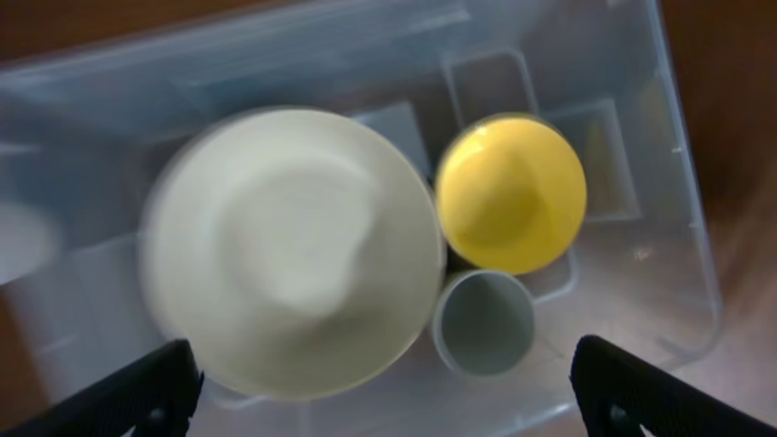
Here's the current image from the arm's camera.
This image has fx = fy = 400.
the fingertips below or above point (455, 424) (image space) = above
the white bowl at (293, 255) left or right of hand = left
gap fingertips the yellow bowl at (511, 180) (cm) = 27.4
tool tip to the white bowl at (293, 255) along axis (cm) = 20.3
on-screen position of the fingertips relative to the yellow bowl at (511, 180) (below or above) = below
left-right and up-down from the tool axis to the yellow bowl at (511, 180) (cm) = 10.5 right, 4.7 down
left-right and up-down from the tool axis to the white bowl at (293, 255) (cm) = 7.8 left, 9.5 down
